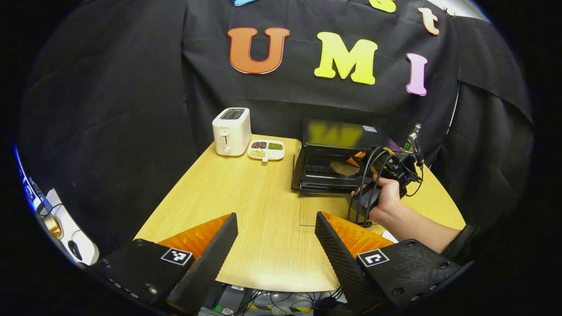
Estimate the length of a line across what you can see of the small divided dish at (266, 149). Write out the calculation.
True size ≈ 14.2 cm
Edges: (248, 151), (285, 151)
Size in pixels = 285 - 248 = 37 px
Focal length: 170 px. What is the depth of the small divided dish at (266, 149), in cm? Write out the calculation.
Depth = focal length × true size / size in pixels = 170 × 14.2 / 37 = 65.2 cm
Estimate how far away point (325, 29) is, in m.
0.643
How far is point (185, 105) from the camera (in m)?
0.738
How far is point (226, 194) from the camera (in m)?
0.457
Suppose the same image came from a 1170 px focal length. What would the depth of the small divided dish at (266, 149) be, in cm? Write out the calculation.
Depth = focal length × true size / size in pixels = 1170 × 14.2 / 37 = 449.0 cm
